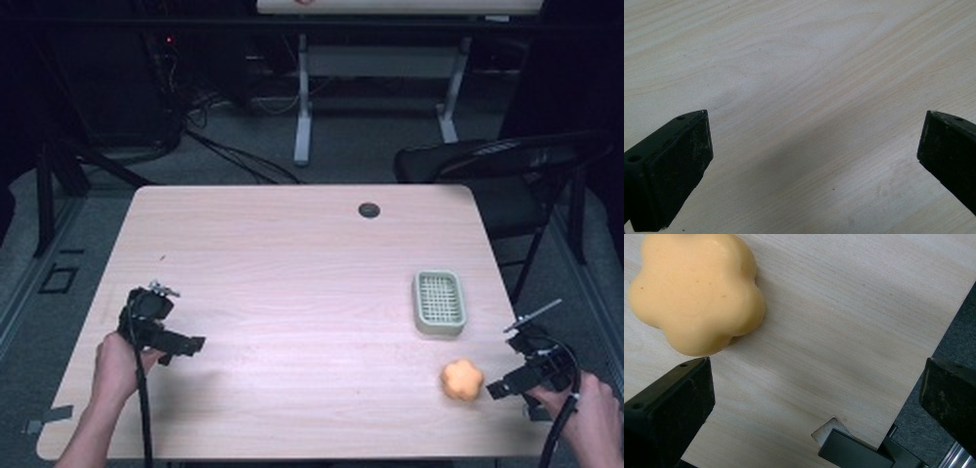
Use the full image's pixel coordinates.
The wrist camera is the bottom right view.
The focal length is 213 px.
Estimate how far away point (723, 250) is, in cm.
10.0
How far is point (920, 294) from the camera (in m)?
0.128
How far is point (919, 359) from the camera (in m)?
0.134
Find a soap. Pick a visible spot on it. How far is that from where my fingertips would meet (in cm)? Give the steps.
Where the fingertips would meet: at (814, 367), depth ≈ 11.2 cm
Soap: at (698, 293), depth ≈ 10.2 cm
Forward = object depth − fingertip depth = 10.2 − 11.2 = -1.0 cm
Right of the fingertips ≈ -5.7 cm
Down from the fingertips ≈ -3.7 cm
Distance = √(forward² + right² + down²) = √((-1.0)² + (-5.7)² + (-3.7)²) = 6.9 cm
